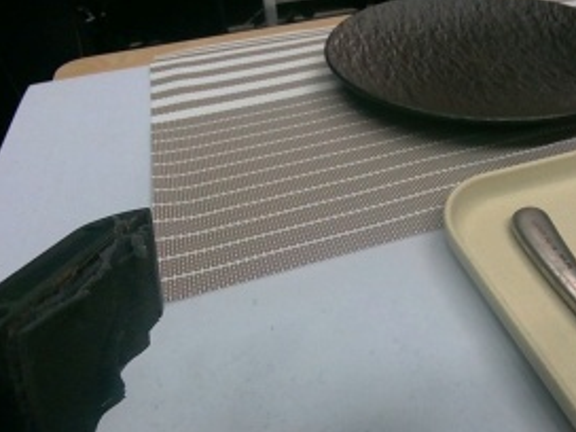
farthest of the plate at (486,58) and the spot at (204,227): the plate at (486,58)
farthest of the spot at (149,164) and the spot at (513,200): the spot at (149,164)
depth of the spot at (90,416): 0.071 m
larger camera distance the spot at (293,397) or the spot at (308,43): the spot at (308,43)
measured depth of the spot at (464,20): 0.353 m
